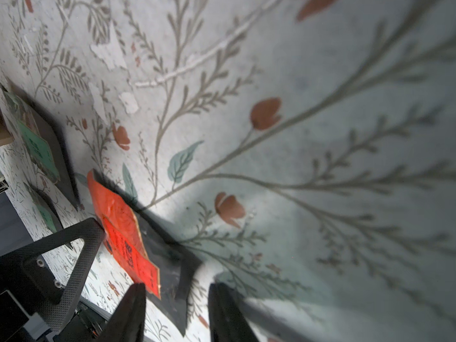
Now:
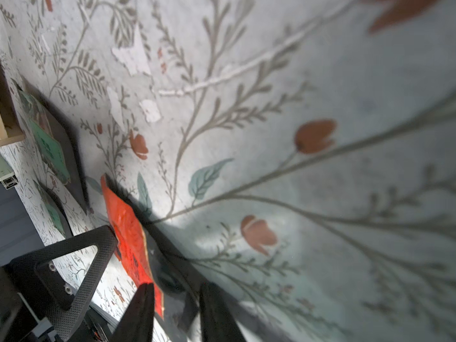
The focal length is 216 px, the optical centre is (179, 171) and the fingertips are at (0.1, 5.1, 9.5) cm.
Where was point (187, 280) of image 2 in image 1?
[178, 258]
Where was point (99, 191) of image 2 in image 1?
[87, 185]
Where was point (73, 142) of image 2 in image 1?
[60, 139]
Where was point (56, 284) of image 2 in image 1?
[45, 280]
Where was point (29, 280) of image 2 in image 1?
[17, 277]
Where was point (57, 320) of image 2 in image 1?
[47, 314]
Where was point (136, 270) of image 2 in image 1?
[129, 257]
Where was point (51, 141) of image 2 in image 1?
[39, 140]
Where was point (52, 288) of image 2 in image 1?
[41, 284]
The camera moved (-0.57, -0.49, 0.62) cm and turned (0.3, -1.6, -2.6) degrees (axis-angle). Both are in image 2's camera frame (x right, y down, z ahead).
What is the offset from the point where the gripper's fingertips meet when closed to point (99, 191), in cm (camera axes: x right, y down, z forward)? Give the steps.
In image 1: (87, 185)
Lens distortion: small
Corrected for the turn = (87, 185) rotated by (-0.3, 1.6, 2.6) degrees = (93, 182)
Shift in y = 182 - 191 = -9 px, too small to triangulate
Estimated depth ≈ 14.8 cm
Right of the camera = (x - centre x) * depth / focal length = (99 - 179) * 14.8 / 216 = -5.5 cm
Down from the camera = (y - centre y) * depth / focal length = (191 - 171) * 14.8 / 216 = 1.4 cm
From the fingertips = (right, down, depth) - fingertips = (-5.5, 1.4, 14.8) - (0.1, 5.1, 9.5) = (-5.6, -3.7, 5.3) cm
Between the fingers? no
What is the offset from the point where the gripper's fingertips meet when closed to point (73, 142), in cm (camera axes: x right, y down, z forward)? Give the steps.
In image 1: (60, 139)
Lens distortion: small
Corrected for the turn = (60, 139) rotated by (-0.3, 1.6, 2.6) degrees = (69, 135)
Shift in y = 135 - 142 = -7 px, too small to triangulate
Estimated depth ≈ 14.8 cm
Right of the camera = (x - centre x) * depth / focal length = (73 - 179) * 14.8 / 216 = -7.3 cm
Down from the camera = (y - centre y) * depth / focal length = (142 - 171) * 14.8 / 216 = -2.0 cm
From the fingertips = (right, down, depth) - fingertips = (-7.3, -2.0, 14.8) - (0.1, 5.1, 9.5) = (-7.4, -7.1, 5.3) cm
Between the fingers? no
